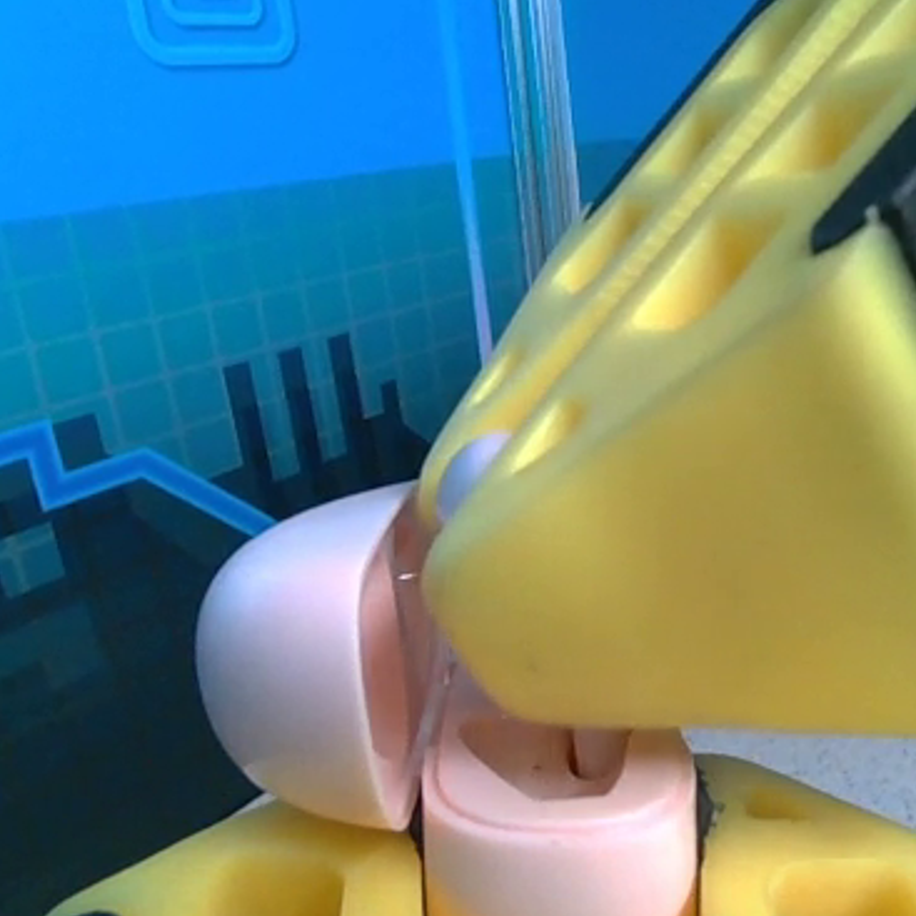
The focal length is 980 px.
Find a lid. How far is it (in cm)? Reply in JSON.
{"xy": [320, 657], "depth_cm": 6.2}
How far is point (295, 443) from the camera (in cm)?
67.2
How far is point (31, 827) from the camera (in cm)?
55.2
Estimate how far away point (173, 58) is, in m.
0.57
